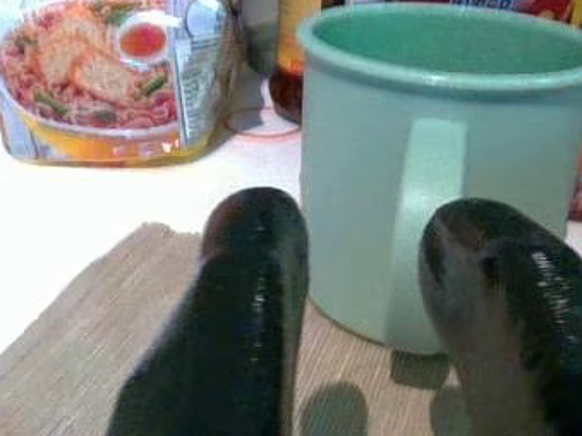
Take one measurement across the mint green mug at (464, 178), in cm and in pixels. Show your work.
Actual size: about 7.2 cm
Opposite edges: (301, 178), (574, 178)
Size in the image = 574 - 301 = 273 px
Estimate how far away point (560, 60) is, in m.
0.199
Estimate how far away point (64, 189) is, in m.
0.275
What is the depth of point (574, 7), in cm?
23.3
